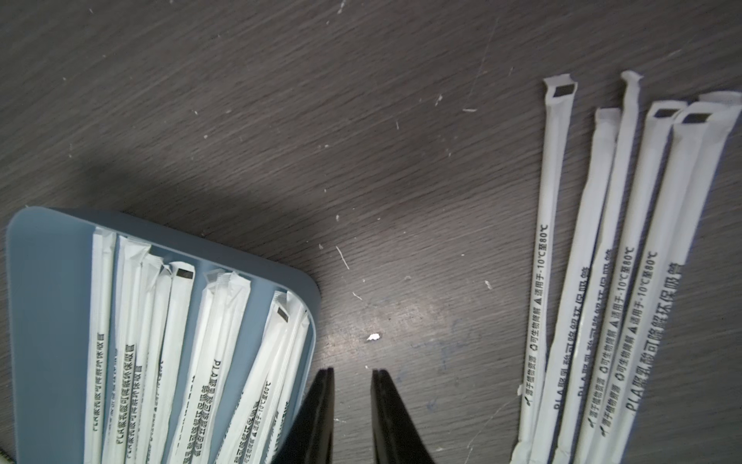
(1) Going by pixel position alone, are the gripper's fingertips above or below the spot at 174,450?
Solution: above
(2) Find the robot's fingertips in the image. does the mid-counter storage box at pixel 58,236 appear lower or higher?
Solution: higher
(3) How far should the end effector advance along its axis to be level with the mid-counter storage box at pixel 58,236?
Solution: 8.1 centimetres
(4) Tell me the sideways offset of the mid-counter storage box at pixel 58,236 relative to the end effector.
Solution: 19.2 centimetres to the left
